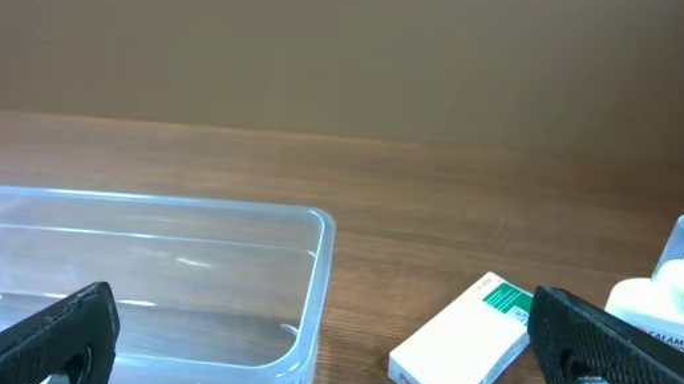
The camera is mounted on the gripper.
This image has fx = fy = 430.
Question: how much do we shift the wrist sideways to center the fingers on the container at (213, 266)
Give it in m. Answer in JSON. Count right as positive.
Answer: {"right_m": -0.09}

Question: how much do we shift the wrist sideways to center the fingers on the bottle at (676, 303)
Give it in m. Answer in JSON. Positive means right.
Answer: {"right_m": 0.17}

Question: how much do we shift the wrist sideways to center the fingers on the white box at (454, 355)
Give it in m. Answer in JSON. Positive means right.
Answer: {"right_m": 0.08}

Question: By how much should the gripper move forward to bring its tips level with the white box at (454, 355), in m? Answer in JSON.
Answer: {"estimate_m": 0.12}

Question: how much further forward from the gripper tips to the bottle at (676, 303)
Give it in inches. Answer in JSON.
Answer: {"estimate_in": 4}

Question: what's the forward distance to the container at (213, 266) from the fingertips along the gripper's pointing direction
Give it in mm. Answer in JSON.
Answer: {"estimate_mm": 185}

